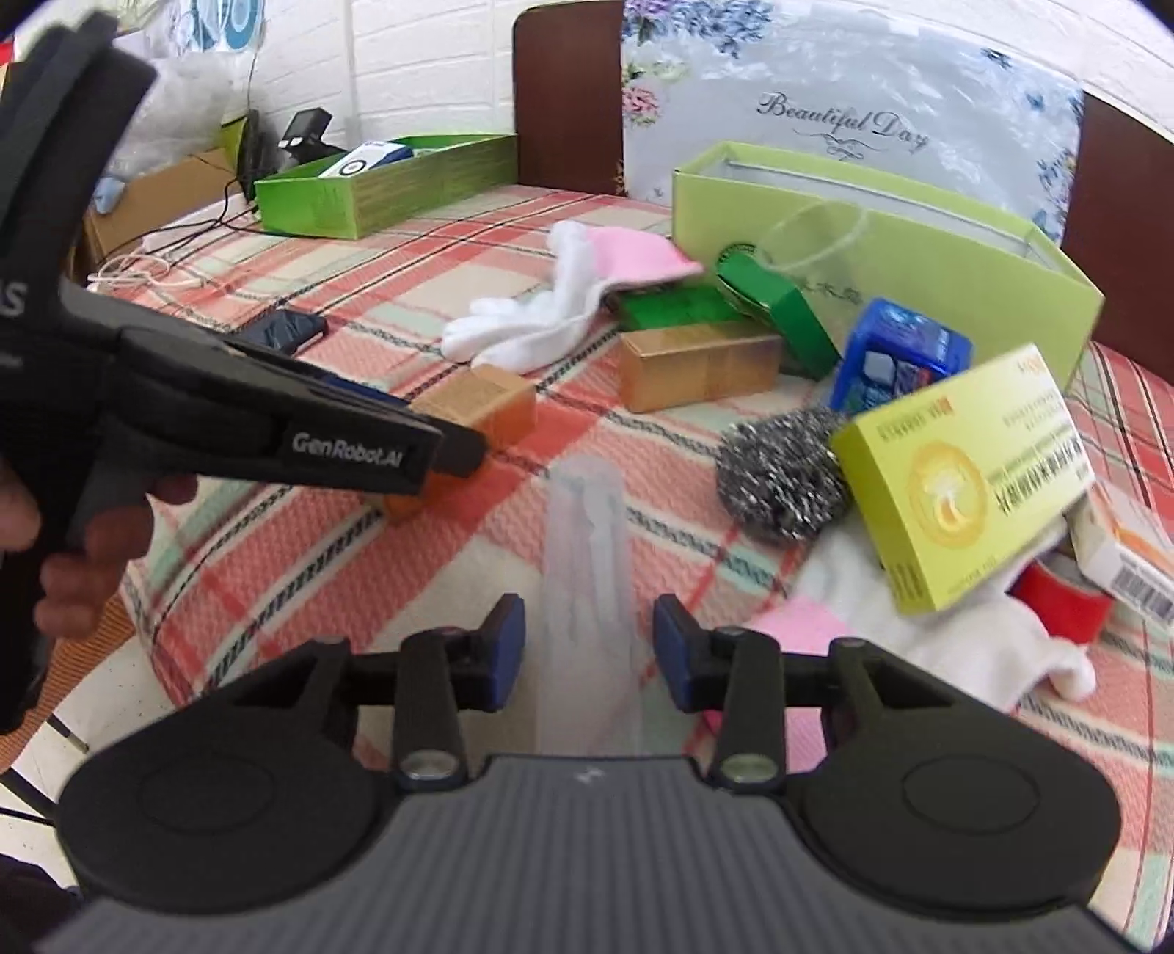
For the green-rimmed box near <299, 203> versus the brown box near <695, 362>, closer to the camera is the brown box.
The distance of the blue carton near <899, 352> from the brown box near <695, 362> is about 9 cm.
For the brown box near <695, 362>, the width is 4 cm.
